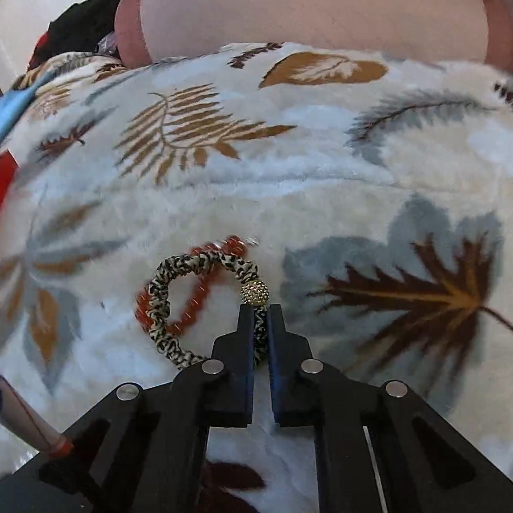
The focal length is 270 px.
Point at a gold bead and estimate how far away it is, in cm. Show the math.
Location: (254, 293)
Endpoints: (240, 292), (269, 292)
Size in pixels = 269 − 240 = 29 px
Actual size ≈ 1.3 cm
Distance = focal length × actual size / size in pixels = 270 × 1.3 / 29 = 12.1 cm
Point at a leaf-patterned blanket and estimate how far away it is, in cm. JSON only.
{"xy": [432, 225], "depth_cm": 13.5}
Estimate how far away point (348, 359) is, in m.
0.10
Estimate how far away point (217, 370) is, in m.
0.08
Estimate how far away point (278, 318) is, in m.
0.11
